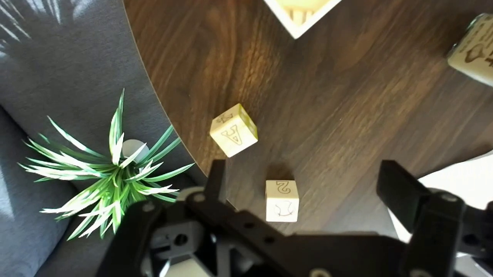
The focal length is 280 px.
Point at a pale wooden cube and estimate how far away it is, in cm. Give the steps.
Pixel: (233, 128)
Edges: (216, 142), (251, 119)
Size in pixels = sqrt((251 - 216)^2 + (142 - 119)^2) = 42 px
Physical size ≈ 3.7 cm
Depth = focal length * physical size / size in pixels = 280 * 3.7 / 42 = 24.7 cm
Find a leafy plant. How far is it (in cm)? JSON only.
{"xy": [124, 186], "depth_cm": 85.0}
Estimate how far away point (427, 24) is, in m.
0.223
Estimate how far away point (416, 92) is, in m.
0.249
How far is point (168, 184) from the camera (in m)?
0.925
